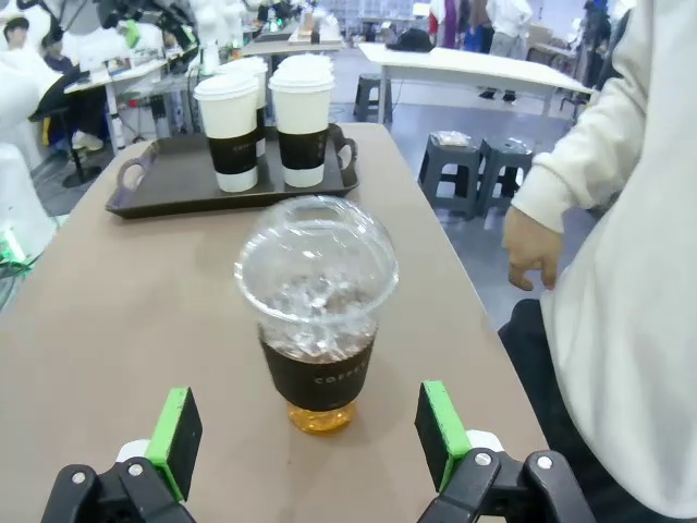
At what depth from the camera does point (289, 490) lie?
0.252 metres

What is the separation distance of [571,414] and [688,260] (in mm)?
206

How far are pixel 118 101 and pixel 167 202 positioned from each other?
2.087 meters

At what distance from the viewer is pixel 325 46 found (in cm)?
189.6

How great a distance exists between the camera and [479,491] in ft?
0.247

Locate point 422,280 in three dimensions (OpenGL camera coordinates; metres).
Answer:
(0.081, -0.011, -0.434)

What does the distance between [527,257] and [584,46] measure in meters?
4.380

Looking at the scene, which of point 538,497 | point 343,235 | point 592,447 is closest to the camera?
point 538,497

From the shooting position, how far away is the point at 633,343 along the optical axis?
0.282 meters

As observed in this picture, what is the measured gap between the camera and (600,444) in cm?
29.7

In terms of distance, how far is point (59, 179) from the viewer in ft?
8.808

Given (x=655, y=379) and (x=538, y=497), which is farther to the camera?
(x=655, y=379)

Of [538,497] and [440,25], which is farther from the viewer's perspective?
[440,25]

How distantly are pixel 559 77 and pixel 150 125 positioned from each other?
2.816 m

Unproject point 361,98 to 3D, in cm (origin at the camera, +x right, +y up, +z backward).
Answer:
(11.1, 158.9, -341.3)

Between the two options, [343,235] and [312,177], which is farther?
[312,177]

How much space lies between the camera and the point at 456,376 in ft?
1.097

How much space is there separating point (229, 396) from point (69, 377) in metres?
0.177

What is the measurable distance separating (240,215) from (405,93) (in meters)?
4.311

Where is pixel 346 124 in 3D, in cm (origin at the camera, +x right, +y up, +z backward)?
(-0.5, 32.1, -83.0)

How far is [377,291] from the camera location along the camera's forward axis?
0.198m

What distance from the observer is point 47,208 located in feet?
7.637

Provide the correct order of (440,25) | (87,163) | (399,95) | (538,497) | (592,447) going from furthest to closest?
(440,25) → (399,95) → (87,163) → (592,447) → (538,497)
